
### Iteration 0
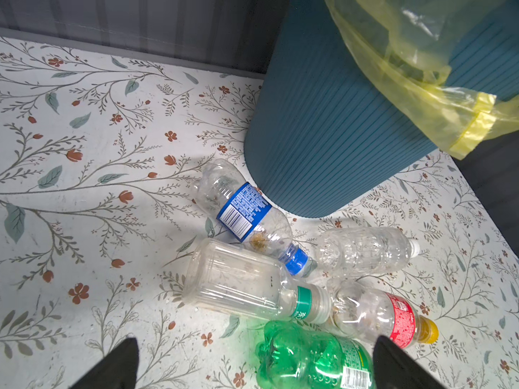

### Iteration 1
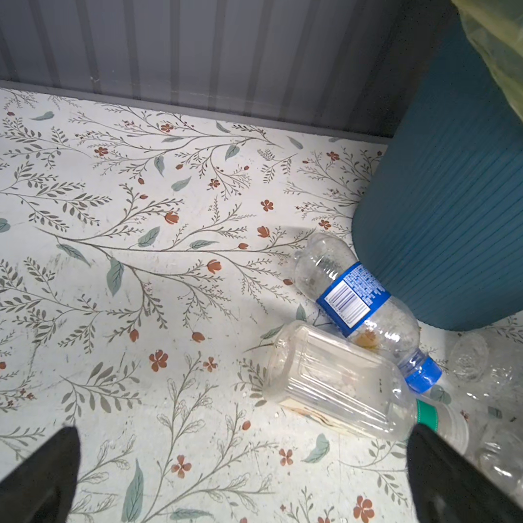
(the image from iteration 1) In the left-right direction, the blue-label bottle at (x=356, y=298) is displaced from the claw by 104 millimeters to the right.
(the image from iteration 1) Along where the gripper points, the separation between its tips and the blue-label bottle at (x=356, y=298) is 180 millimeters.
